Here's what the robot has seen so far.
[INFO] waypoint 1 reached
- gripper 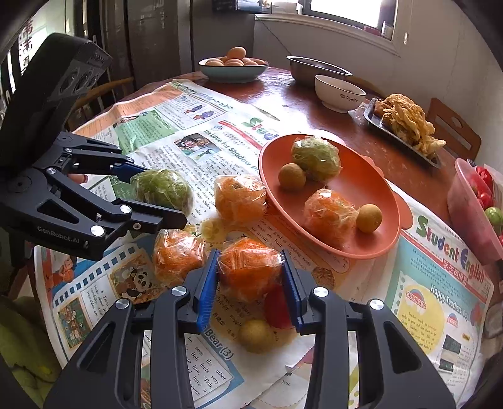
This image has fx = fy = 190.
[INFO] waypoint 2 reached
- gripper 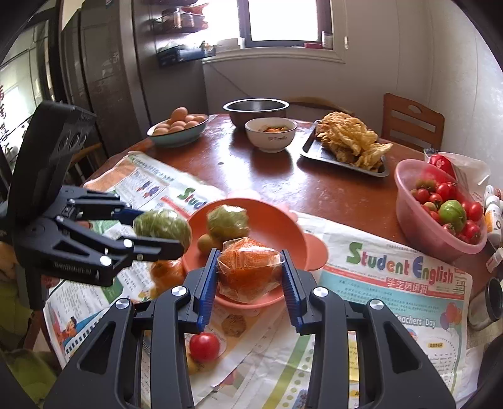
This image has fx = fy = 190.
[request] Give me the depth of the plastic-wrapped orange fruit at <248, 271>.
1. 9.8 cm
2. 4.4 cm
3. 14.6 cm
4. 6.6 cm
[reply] 1
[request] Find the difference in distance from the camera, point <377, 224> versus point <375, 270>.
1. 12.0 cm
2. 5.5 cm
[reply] 2
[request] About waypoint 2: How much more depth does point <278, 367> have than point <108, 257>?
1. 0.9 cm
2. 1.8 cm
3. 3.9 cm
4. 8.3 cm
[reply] 3
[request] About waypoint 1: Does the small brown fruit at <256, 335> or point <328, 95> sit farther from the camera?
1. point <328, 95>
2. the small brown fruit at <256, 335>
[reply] 1
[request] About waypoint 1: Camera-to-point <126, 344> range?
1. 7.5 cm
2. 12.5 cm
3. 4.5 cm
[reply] 3
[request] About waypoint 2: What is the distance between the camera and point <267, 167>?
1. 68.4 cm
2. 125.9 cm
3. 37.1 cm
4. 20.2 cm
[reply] 3
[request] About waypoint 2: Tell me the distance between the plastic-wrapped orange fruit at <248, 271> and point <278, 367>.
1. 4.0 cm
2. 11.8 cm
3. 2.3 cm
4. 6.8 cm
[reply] 2
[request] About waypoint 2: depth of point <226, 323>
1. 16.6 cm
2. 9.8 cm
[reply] 1
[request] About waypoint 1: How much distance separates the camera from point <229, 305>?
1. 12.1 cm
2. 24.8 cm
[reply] 1
